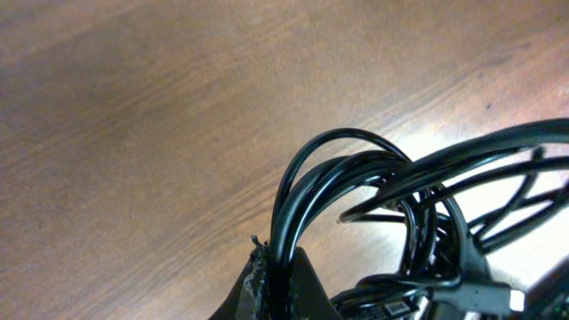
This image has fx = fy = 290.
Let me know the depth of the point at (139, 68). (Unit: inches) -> Its depth is about 12.4 inches.
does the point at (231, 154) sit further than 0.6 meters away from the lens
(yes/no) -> no
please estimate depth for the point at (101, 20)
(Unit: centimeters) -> I'd say 31.0 centimeters.
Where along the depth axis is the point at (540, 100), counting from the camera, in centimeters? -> 42.4 centimeters, roughly.
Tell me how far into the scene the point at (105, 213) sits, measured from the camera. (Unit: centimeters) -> Roughly 30.7 centimeters from the viewpoint.
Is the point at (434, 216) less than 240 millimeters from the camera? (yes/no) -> yes
